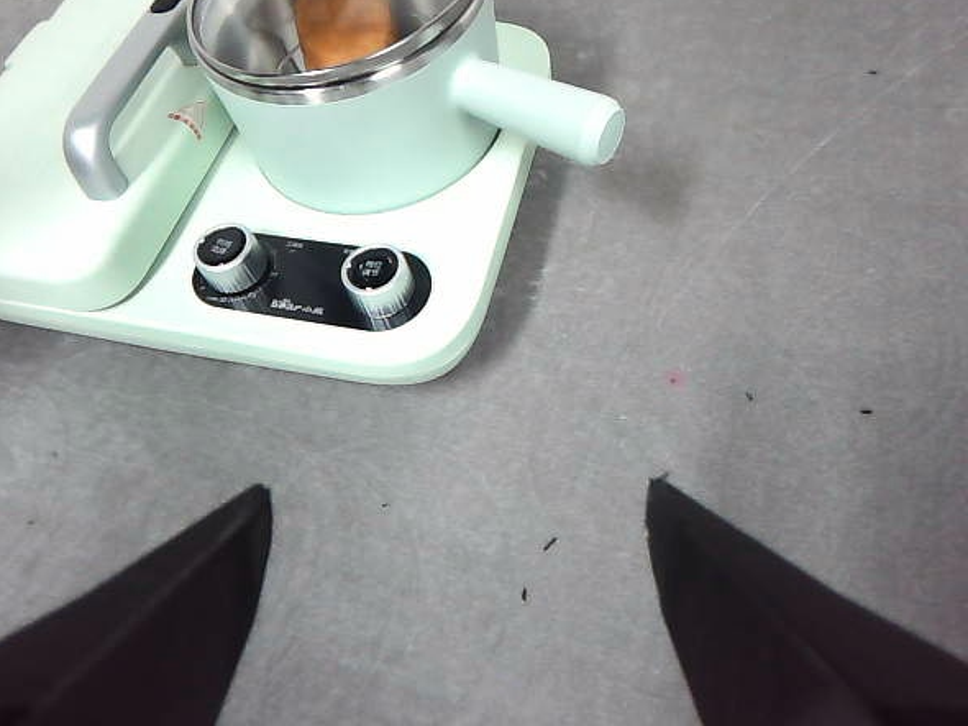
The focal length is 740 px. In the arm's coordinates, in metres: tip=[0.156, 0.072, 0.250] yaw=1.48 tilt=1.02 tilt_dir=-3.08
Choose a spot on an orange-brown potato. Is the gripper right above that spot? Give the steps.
Orange-brown potato: pixel (348, 12)
Where the gripper would land: below the picture
Offset right in the picture: about -0.075 m
Offset up in the picture: about 0.295 m
Picture right, in the arm's axes = (cos(yaw), sin(yaw)) = (cos(1.48), sin(1.48)) = (0.091, 0.996)
Picture up, in the arm's axes = (-sin(yaw), cos(yaw)) = (-0.996, 0.091)
Move = offset right * picture right + offset up * picture up = -0.075 * (0.091, 0.996) + 0.295 * (-0.996, 0.091) = (-0.301, -0.048) m
Goal = tip + move = (0.156, 0.072) + (-0.301, -0.048) = (-0.145, 0.024) m
Length of the move = sqrt((-0.301)^2 + (-0.048)^2) = 0.305 m
Lined up (within 0.02 m)? 0.305 >= 0.02, so no
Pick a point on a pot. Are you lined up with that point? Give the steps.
Pot: pixel (363, 120)
Where the gripper would land: below the picture
Offset right in the picture: about -0.071 m
Offset up in the picture: about 0.241 m
Picture right, in the arm's axes = (cos(yaw), sin(yaw)) = (cos(1.48), sin(1.48)) = (0.091, 0.996)
Picture up, in the arm's axes = (-sin(yaw), cos(yaw)) = (-0.996, 0.091)
Move = offset right * picture right + offset up * picture up = -0.071 * (0.091, 0.996) + 0.241 * (-0.996, 0.091) = (-0.246, -0.049) m
Goal = tip + move = (0.156, 0.072) + (-0.246, -0.049) = (-0.090, 0.023) m
Length of the move = sqrt((-0.246)^2 + (-0.049)^2) = 0.251 m
Lined up (within 0.02 m)? 0.251 >= 0.02, so no
